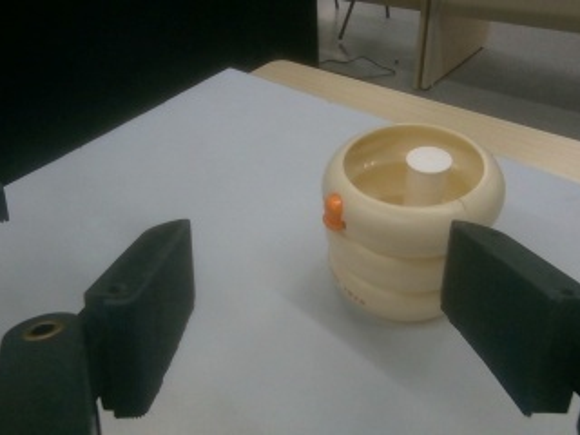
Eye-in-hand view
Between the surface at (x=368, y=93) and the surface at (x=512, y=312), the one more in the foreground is the surface at (x=512, y=312).
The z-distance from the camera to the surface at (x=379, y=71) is 2.088 meters.
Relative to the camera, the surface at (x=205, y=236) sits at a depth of 0.350 meters.
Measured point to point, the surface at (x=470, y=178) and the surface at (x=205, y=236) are 0.219 meters apart.
